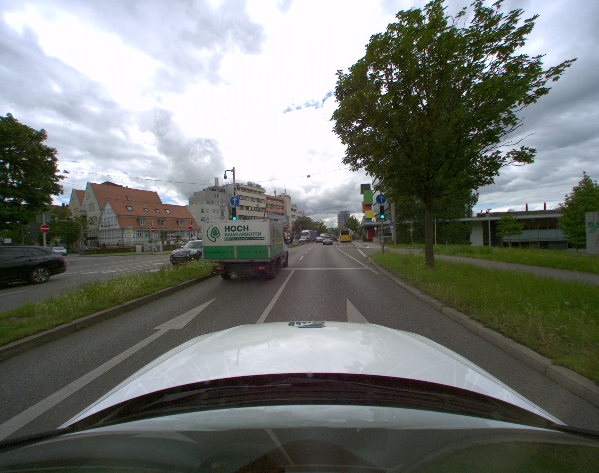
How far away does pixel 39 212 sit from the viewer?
18.3m

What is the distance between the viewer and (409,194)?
8557mm

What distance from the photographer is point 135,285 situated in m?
5.86

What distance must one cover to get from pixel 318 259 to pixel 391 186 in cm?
799

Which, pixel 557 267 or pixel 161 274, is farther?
pixel 557 267

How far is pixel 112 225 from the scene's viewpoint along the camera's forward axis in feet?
163

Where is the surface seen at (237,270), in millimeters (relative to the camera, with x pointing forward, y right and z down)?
(7007, -1894, 1045)

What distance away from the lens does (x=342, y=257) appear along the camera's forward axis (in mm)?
15825

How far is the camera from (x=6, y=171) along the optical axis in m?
19.3

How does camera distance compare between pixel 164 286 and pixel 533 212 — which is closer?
pixel 164 286

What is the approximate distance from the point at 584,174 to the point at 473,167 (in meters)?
27.1

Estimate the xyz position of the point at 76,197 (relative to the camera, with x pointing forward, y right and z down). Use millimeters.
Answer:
(64676, -62492, -10757)

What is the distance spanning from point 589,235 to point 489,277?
1171 centimetres

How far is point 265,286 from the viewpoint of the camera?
7.02 metres

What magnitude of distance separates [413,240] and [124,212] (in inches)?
2288

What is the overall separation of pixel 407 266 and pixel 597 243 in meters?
11.1

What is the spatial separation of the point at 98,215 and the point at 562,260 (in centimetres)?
7533

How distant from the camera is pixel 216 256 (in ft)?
21.3

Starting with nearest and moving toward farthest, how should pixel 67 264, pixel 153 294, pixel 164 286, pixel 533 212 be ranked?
pixel 153 294 < pixel 164 286 < pixel 67 264 < pixel 533 212

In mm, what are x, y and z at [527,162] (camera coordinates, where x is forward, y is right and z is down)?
(6681, 6892, -2194)

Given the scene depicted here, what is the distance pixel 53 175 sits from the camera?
1977cm

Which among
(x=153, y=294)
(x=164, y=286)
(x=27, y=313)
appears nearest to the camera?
(x=27, y=313)
